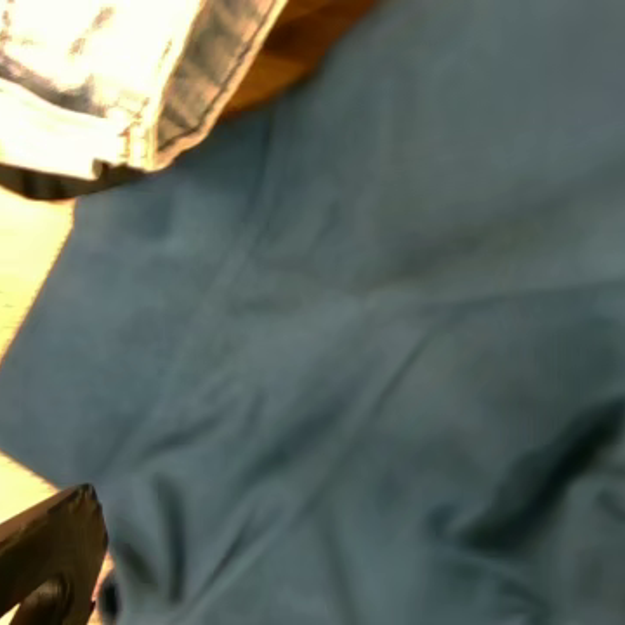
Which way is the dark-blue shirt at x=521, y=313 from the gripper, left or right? Right
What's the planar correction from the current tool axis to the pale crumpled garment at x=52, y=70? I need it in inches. Left 2.9 in / up 2.6 in
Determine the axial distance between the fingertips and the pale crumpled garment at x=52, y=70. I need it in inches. 2.7 in
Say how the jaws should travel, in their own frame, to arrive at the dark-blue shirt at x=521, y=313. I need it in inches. Right 2.7 in / down 1.8 in / forward 6.7 in
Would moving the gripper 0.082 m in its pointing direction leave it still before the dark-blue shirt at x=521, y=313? Yes
